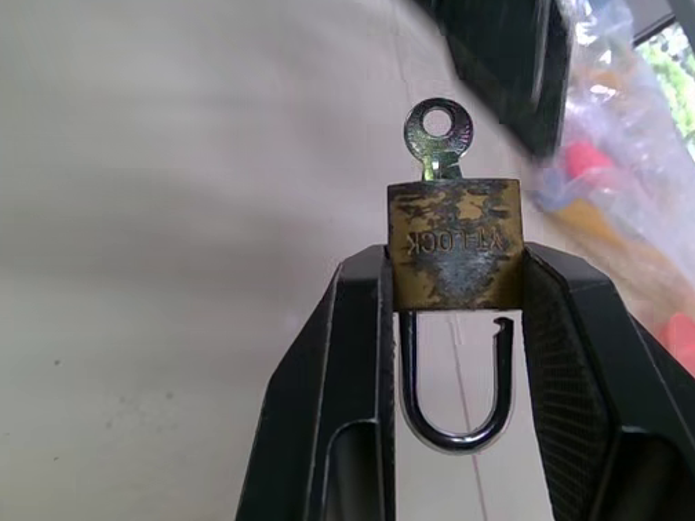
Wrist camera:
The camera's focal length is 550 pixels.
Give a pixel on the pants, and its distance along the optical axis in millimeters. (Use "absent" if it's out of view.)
absent

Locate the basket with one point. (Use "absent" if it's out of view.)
absent

Point to a brass padlock. (Use "absent" if it's out of view.)
(457, 241)

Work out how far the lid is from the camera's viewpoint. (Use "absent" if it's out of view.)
absent

Point to a key. (Use "absent" if it's out of view.)
(436, 142)

